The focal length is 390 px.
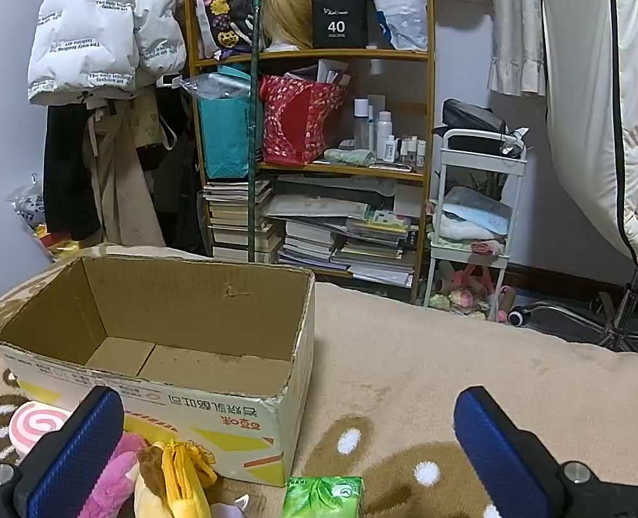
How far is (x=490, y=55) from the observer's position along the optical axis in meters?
1.01

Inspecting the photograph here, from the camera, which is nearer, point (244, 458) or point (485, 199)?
point (244, 458)

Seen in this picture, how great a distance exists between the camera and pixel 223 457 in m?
0.25

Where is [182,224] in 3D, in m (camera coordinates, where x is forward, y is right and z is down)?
(1.314, -0.477, -0.123)

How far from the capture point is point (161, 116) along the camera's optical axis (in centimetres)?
114.8

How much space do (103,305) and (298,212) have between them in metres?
0.83

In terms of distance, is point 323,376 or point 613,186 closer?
point 323,376

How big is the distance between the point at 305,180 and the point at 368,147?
20.9 cm

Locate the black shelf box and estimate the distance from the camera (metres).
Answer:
(336, 20), 0.885 metres

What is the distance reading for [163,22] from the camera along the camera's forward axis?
872 mm

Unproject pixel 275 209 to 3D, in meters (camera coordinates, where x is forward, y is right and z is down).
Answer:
(1.179, -0.131, -0.151)

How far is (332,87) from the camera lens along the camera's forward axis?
0.99m

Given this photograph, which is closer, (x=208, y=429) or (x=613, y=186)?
(x=208, y=429)

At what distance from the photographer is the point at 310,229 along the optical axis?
117.6cm

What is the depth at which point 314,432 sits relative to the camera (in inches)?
12.24

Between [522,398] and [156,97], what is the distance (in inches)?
49.89

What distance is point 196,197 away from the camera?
1.27 meters

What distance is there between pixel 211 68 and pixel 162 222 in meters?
0.56
